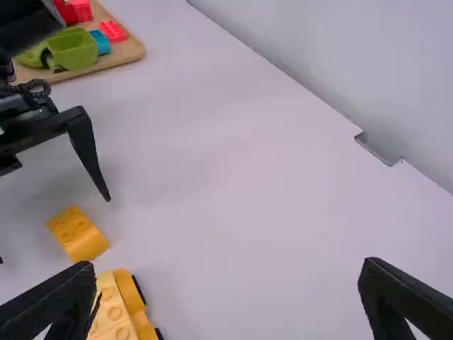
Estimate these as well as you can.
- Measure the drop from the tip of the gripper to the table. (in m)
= 0.167
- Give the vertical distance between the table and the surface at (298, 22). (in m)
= 0.076
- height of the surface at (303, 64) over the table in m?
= 0.019
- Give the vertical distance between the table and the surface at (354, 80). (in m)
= 0.044
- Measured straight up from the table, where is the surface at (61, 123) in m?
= 0.099
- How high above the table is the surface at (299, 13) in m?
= 0.090
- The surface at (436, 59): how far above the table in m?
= 0.118
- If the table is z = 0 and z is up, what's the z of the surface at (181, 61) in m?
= 0.000
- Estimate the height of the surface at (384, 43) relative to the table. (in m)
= 0.108
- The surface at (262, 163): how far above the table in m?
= 0.000
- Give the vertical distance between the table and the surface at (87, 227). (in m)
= 0.021
